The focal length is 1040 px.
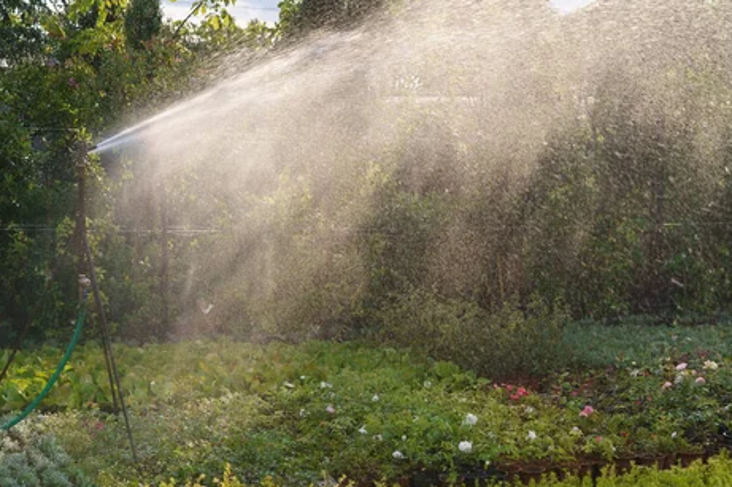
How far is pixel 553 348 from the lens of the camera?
25.6 ft

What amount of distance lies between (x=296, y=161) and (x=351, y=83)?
3.49 feet

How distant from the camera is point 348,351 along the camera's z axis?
8156mm

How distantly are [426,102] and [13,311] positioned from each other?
4447 millimetres

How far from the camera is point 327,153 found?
10290 millimetres

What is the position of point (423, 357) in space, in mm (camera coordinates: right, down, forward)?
(429, 857, 7825)

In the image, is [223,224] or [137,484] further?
[223,224]

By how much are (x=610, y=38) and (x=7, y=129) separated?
236 inches

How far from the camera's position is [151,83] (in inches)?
473

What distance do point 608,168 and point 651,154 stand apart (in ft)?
1.74

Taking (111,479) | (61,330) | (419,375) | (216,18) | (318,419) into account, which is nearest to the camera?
(111,479)

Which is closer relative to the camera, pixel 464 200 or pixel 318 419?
pixel 318 419

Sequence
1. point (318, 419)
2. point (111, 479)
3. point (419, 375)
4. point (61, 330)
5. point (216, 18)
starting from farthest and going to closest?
point (216, 18), point (61, 330), point (419, 375), point (318, 419), point (111, 479)

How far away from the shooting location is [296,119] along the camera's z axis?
10349mm

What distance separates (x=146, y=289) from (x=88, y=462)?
14.0 ft

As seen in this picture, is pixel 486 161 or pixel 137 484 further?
pixel 486 161

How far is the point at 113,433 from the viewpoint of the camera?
5.78 metres

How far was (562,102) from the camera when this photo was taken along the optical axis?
10.3 m

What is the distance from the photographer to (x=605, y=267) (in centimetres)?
1022

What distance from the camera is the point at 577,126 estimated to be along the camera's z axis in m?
10.4

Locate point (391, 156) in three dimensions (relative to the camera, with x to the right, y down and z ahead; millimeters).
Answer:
(250, -861, 10218)

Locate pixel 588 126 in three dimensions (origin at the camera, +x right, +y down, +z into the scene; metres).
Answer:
(2.23, -1.18, 10.41)

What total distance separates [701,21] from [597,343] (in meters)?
4.56
